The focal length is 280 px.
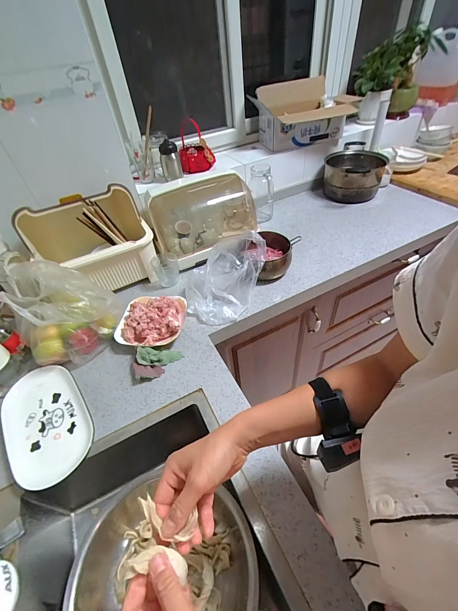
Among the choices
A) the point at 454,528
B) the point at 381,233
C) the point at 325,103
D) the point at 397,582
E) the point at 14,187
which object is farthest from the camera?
the point at 325,103

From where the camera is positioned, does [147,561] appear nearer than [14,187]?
Yes

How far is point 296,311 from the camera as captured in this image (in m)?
0.869

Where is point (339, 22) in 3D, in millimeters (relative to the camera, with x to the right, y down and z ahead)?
(519, -1330, 1294)

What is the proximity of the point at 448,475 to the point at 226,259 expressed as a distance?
0.680m

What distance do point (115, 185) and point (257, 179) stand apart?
1.593 ft

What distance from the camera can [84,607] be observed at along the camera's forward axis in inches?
23.77

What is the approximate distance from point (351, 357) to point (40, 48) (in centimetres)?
166.8

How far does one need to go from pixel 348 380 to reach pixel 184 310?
50.3 cm

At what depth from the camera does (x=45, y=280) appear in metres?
0.644

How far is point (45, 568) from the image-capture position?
1.642ft

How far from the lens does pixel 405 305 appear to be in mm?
306

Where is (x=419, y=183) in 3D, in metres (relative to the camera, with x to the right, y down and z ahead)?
(0.829, -0.531, 1.201)

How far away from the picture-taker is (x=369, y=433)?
0.930 ft

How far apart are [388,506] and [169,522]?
22.2 cm

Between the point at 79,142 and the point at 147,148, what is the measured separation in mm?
214

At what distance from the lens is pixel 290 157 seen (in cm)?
112.2

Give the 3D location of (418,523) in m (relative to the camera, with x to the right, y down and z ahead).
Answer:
(0.141, 0.162, 0.205)

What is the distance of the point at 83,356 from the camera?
0.690 metres

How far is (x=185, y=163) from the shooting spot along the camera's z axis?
999 mm

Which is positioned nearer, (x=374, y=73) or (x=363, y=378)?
(x=363, y=378)

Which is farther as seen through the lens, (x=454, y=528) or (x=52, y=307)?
(x=52, y=307)

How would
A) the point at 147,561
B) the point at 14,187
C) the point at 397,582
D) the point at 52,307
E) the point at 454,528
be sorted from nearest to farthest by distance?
the point at 454,528 → the point at 397,582 → the point at 147,561 → the point at 52,307 → the point at 14,187
